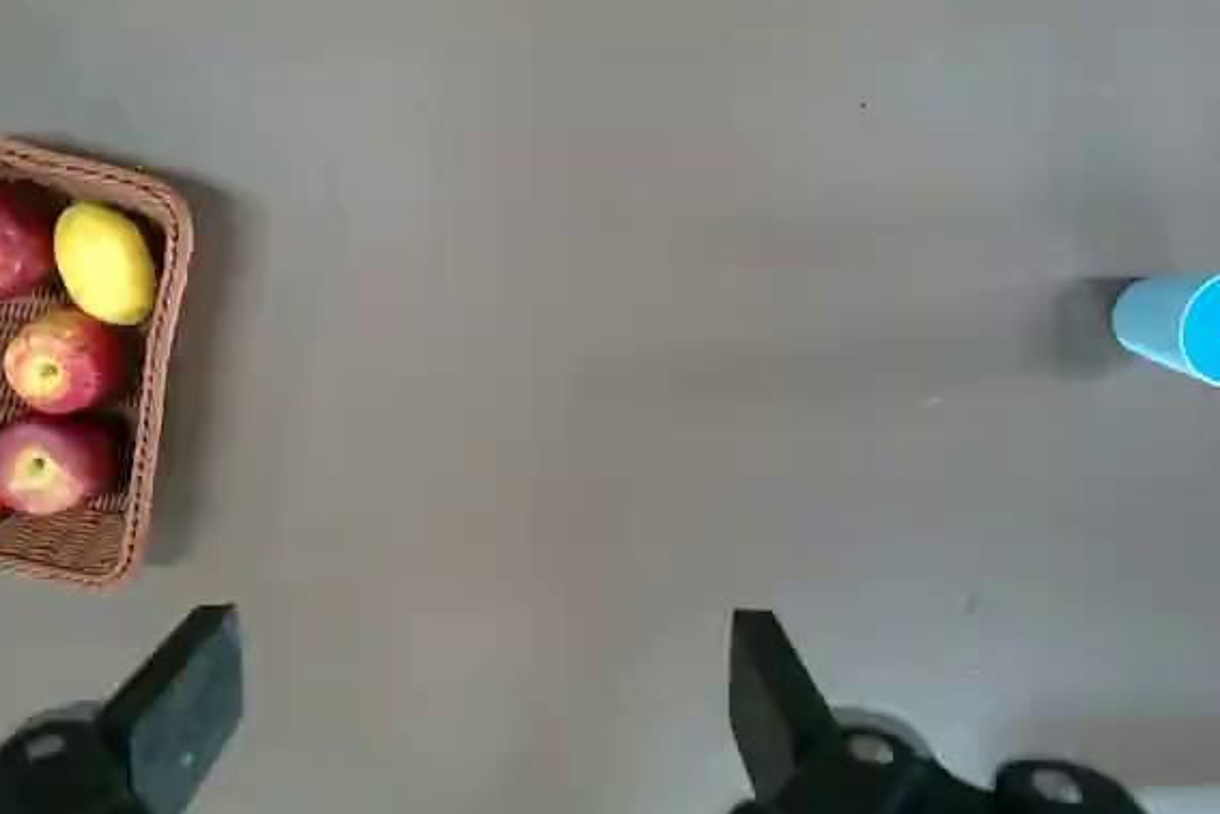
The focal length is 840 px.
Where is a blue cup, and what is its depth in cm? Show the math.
Location: (1165, 317)
Opposite edges: (1166, 276), (1166, 365)
Size in pixels = 365 − 276 = 89 px
Real size ≈ 5.9 cm
Depth = focal length × real size ÷ size in pixels = 840 × 5.9 ÷ 89 = 55.7 cm
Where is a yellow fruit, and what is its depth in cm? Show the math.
Location: (104, 257)
Opposite edges: (75, 203), (135, 323)
Size in pixels = √((135 − 75)² + (323 − 203)²) = 134 px
Real size ≈ 8.8 cm
Depth = focal length × real size ÷ size in pixels = 840 × 8.8 ÷ 134 = 55.2 cm
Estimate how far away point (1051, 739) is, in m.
0.687
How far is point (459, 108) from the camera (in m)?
0.588
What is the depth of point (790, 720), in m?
0.106
